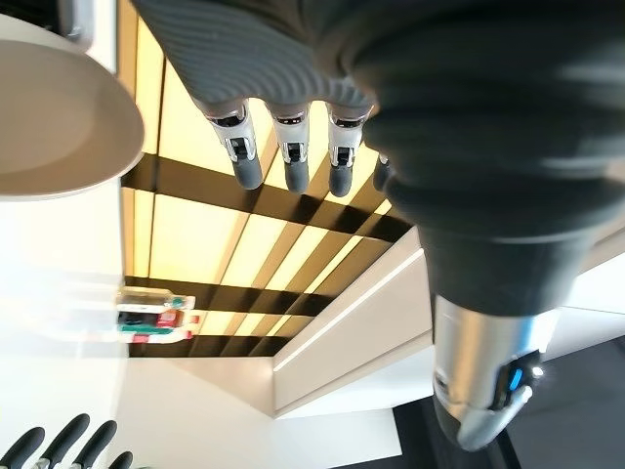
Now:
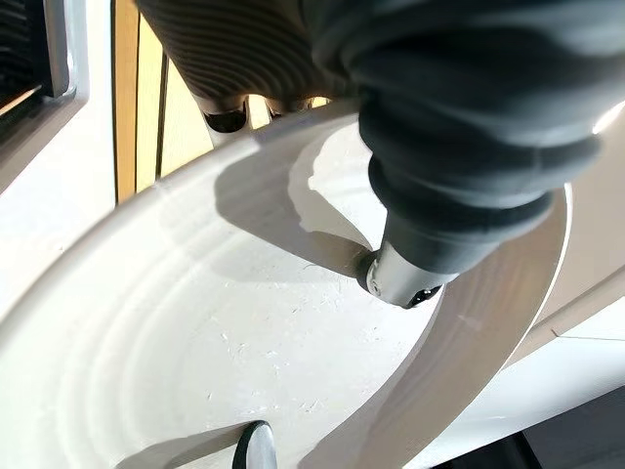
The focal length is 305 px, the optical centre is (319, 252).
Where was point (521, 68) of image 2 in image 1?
on the gripper
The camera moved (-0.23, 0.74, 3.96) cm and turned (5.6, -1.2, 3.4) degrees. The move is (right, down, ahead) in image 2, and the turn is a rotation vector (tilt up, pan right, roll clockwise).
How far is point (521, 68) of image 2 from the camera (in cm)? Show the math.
In image 1: it moves with the camera, so can't triangulate
Depth ≈ 4.6 cm
